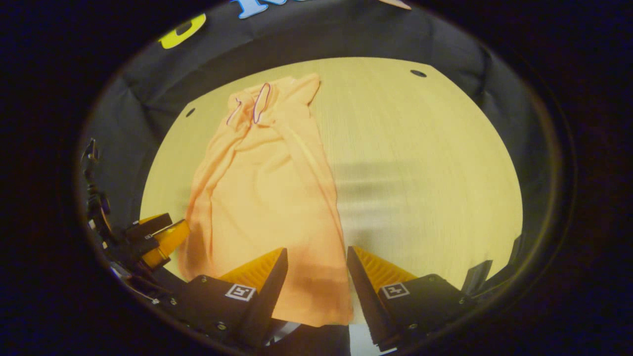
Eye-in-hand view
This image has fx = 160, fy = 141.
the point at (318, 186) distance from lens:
20 cm
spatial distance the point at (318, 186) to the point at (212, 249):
20 cm
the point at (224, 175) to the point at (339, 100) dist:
28 cm
